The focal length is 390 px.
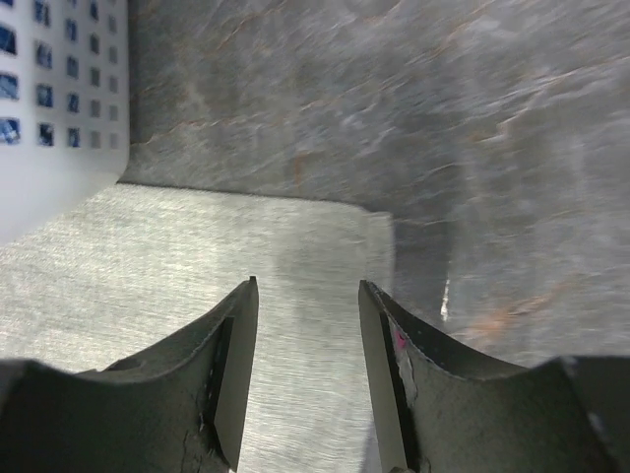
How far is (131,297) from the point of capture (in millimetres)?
185

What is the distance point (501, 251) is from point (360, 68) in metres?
0.089

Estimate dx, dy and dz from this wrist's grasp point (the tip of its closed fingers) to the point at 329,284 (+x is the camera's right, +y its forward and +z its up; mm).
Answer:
(9, 15, 1)

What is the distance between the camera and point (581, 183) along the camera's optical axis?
0.451ft

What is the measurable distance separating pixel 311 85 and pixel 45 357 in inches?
7.69

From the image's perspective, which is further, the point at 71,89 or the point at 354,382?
the point at 354,382

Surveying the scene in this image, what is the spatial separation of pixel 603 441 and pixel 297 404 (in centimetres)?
16.0

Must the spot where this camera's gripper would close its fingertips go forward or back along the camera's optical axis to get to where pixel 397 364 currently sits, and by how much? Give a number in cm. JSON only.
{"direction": "back", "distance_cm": 6.1}

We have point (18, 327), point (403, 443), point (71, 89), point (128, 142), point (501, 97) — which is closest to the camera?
point (403, 443)

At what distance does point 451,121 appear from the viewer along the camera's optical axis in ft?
0.470

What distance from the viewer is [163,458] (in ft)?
0.205

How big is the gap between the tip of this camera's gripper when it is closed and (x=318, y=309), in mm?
21

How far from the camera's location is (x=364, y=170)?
0.153 meters

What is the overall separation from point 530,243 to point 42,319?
0.234 meters

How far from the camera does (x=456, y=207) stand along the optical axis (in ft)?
0.485

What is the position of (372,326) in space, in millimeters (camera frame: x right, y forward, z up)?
(19, 121, -28)

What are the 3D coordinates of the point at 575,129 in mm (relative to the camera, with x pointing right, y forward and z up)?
(93, 135, 38)

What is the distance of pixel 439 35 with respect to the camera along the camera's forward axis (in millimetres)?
139

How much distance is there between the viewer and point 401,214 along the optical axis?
15.3 centimetres

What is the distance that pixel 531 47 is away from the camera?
134 mm

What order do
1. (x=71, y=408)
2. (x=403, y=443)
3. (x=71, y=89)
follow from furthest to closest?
(x=71, y=89)
(x=403, y=443)
(x=71, y=408)

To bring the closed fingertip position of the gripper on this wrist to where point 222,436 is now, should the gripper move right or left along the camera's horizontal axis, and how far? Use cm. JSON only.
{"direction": "left", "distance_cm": 2.0}

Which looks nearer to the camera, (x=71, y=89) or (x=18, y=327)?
(x=71, y=89)

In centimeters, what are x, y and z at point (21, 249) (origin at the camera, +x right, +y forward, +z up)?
(-14.9, 19.5, -0.6)

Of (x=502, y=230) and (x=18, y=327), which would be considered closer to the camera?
(x=502, y=230)

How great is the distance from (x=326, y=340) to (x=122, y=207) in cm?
11.2

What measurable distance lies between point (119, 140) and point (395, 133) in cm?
10.9
